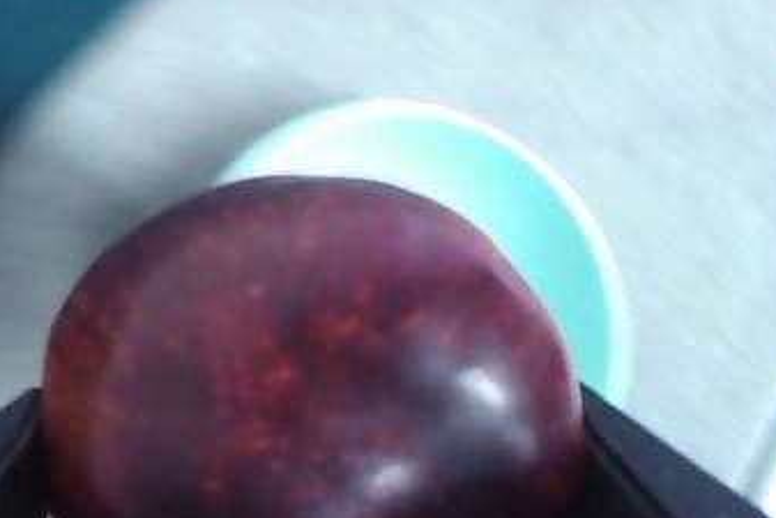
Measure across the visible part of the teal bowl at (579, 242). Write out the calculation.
Physical size ≈ 10.6 cm
Edges: (292, 120), (625, 303)
Size in the image = √((625 − 292)² + (303 − 120)²) = 380 px
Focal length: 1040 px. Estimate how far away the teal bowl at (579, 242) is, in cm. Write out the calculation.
Distance = focal length × physical size ÷ size in the image = 1040 × 10.6 ÷ 380 = 29.0 cm
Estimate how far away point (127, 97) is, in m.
0.34
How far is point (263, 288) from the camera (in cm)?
10.5
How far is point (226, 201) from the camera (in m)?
0.12
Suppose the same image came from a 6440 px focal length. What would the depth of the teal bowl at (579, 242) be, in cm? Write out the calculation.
Distance = focal length × physical size ÷ size in the image = 6440 × 10.6 ÷ 380 = 179.6 cm
